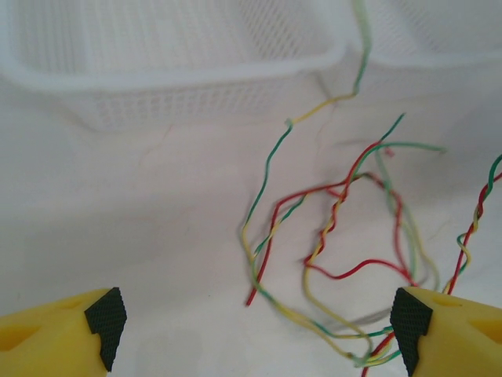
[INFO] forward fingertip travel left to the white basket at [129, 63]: 29.1 centimetres.
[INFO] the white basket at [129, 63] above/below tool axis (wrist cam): Up 5.0 centimetres.
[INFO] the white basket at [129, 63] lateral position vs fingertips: Left 13.7 centimetres.
